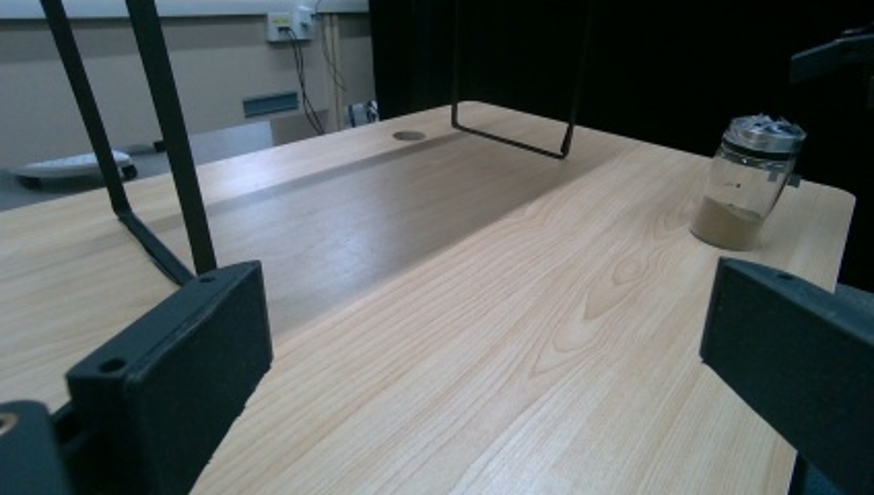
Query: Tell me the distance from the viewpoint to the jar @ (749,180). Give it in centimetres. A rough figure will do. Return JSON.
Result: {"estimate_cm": 37}
